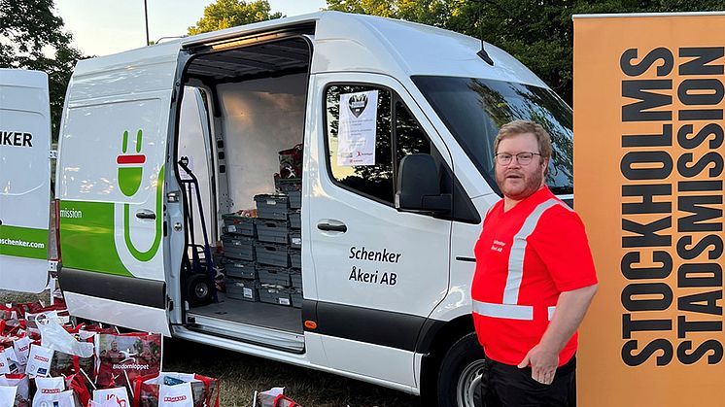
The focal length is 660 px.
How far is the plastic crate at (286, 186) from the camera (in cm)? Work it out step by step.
Edge pixels: (275, 186), (301, 185)
Real size ≈ 24.5 cm
Size in the image = √((301 - 275)² + (186 - 185)²) = 26 px
Depth = focal length · real size / size in the image = 660 · 24.5 / 26 = 621.9 cm
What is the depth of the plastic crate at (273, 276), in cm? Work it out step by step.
Edge pixels: (257, 273), (290, 278)
Real size ≈ 30.8 cm
Size in the image = √((290 - 257)² + (278 - 273)²) = 33 px
Depth = focal length · real size / size in the image = 660 · 30.8 / 33 = 616.0 cm
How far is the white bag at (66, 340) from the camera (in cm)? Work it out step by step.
Edge pixels: (36, 322), (90, 356)
Real size ≈ 41.7 cm
Size in the image = √((90 - 36)² + (356 - 322)²) = 64 px
Depth = focal length · real size / size in the image = 660 · 41.7 / 64 = 430.0 cm
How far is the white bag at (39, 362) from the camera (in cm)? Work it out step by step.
Edge pixels: (42, 346), (35, 377)
Real size ≈ 19.7 cm
Size in the image = √((42 - 35)² + (377 - 346)²) = 32 px
Depth = focal length · real size / size in the image = 660 · 19.7 / 32 = 406.3 cm
